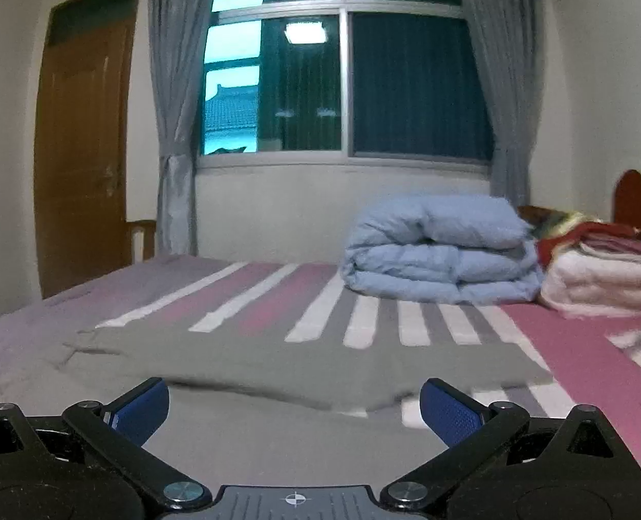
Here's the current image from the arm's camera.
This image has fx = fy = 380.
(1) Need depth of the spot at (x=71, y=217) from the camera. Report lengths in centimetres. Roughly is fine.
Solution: 197
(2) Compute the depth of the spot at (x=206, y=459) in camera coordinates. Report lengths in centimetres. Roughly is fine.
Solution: 34
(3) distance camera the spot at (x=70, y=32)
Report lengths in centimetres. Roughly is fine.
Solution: 181
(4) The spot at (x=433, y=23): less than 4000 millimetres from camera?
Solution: yep
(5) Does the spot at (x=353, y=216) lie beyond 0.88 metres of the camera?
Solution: yep
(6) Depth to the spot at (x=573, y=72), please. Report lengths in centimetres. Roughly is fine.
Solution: 149
